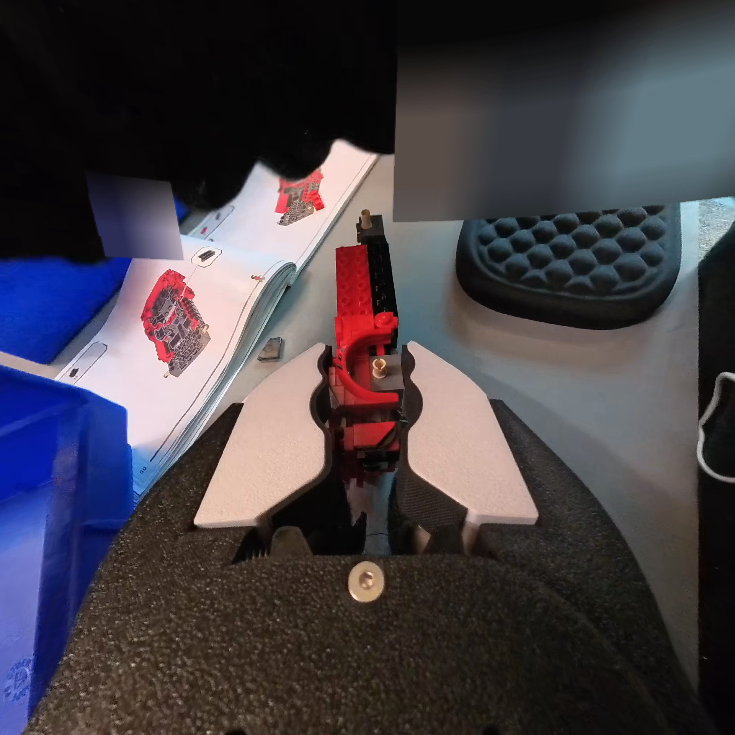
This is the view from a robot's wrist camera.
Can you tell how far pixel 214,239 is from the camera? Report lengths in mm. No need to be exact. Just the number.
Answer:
274
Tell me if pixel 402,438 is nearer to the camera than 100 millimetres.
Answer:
Yes.
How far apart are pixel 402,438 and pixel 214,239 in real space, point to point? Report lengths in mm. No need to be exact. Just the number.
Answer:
276
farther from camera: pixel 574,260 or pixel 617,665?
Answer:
pixel 574,260
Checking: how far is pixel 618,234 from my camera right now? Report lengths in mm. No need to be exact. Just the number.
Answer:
186
